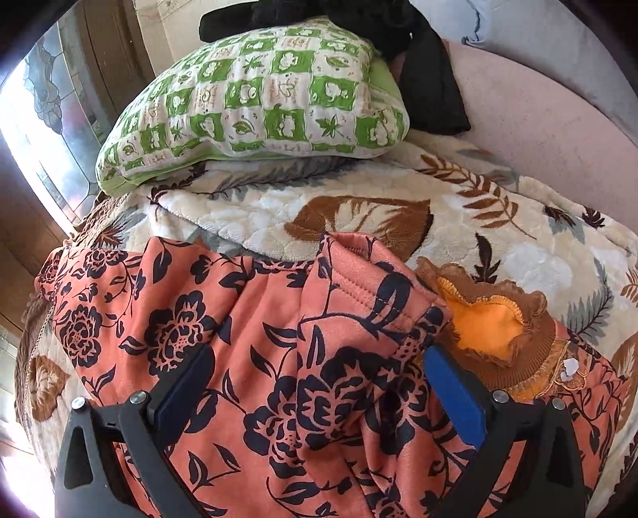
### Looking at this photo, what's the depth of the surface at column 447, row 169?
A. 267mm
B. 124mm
A. 267mm

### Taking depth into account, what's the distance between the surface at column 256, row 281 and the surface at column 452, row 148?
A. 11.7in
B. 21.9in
A. 11.7in

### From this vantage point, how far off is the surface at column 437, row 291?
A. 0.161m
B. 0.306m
A. 0.161m

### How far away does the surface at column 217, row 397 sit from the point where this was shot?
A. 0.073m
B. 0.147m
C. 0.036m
B. 0.147m

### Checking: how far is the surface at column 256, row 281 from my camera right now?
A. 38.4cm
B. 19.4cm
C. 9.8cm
B. 19.4cm

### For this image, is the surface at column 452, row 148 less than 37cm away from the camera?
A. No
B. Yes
B. Yes

